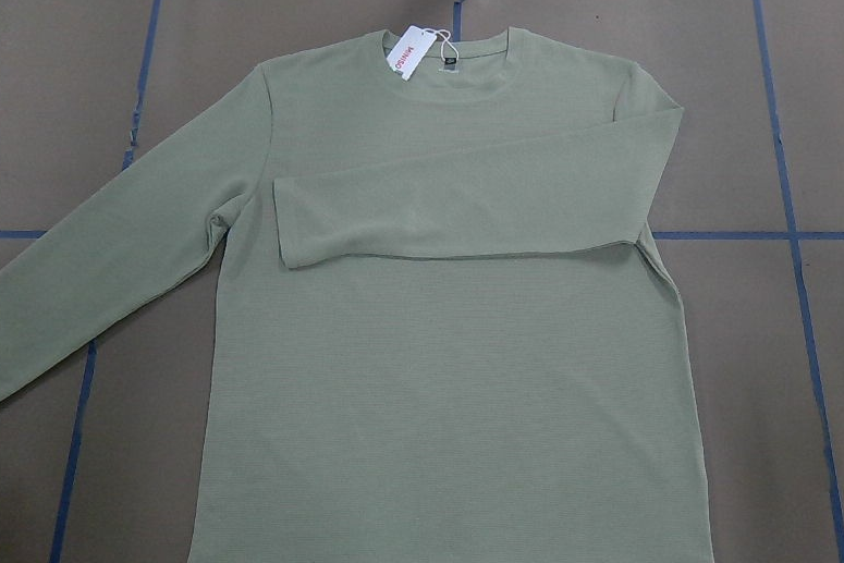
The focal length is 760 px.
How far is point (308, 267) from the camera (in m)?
0.878
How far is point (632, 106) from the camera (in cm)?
94.7
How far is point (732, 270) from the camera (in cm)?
89.0
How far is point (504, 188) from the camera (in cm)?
91.5
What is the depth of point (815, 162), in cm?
93.7
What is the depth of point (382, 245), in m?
0.882
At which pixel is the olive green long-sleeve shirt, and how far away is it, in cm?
(517, 249), 88.8 cm
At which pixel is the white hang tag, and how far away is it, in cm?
(413, 47), 98.4 cm
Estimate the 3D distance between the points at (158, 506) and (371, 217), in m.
0.391
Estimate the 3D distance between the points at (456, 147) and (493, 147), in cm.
4.5
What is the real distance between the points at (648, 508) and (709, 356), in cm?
18.6
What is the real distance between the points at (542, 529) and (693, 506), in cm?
15.8
